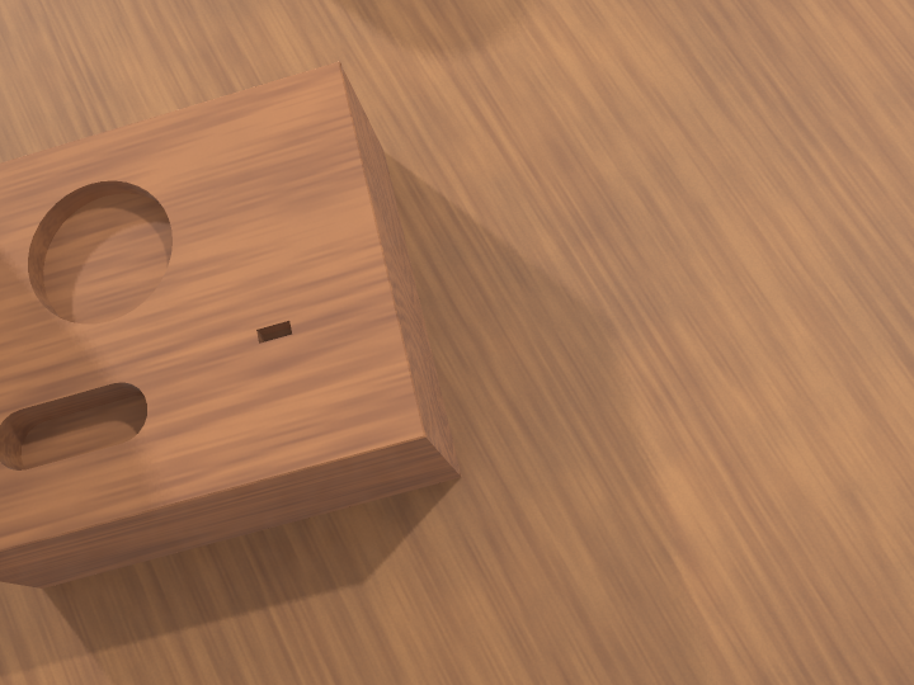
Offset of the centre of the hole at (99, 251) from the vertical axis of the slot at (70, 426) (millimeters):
59
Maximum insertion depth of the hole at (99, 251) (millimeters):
10
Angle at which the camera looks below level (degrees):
71
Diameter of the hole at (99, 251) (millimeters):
51
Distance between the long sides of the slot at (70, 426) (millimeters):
20
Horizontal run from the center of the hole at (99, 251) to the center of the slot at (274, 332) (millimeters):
69
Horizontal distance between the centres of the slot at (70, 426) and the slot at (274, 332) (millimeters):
71
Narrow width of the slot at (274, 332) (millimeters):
5
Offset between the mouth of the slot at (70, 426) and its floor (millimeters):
16
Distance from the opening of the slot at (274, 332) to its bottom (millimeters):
6
